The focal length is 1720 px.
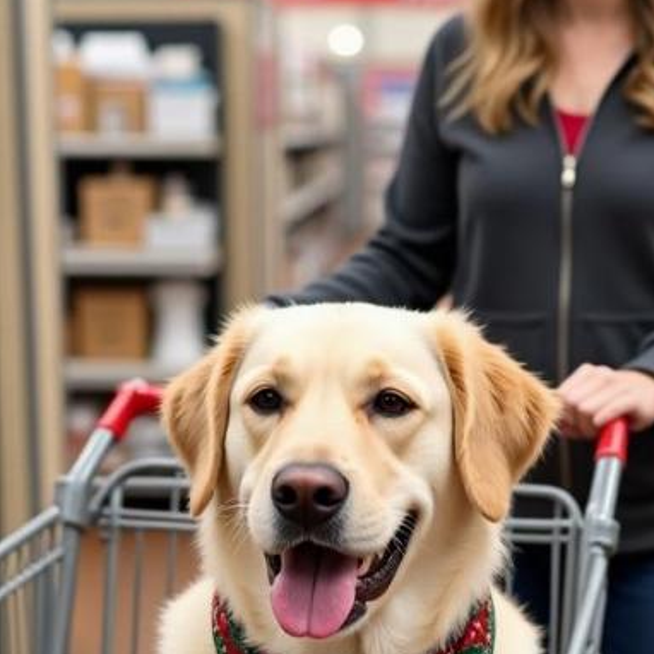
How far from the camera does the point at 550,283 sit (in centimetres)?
233

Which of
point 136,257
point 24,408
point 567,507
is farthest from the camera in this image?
point 136,257

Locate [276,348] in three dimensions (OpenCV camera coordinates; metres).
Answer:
(-0.05, 0.02, 1.71)

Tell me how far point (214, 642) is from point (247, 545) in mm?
112

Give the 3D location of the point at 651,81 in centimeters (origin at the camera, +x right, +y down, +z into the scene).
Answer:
(43, -33, 230)

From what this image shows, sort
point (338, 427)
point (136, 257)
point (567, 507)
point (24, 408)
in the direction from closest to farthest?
point (338, 427) < point (567, 507) < point (24, 408) < point (136, 257)

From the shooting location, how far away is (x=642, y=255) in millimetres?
2302

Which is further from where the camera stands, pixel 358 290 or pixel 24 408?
pixel 24 408

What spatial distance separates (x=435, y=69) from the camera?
249 centimetres

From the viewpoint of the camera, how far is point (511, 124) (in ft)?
7.74

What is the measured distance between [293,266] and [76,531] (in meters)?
8.54

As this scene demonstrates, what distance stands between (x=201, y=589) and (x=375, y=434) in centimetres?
33

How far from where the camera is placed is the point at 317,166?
1298 cm

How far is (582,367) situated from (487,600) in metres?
0.41

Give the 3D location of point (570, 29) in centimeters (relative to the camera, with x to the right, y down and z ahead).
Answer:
(34, -41, 243)

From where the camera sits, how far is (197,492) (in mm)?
1727

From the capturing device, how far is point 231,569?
171cm

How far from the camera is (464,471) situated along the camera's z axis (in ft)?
5.53

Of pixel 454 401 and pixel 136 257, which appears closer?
pixel 454 401

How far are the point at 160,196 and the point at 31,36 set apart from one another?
354 centimetres

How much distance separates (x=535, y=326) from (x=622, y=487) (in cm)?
25

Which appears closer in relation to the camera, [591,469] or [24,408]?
[591,469]

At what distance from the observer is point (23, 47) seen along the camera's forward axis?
14.4 feet
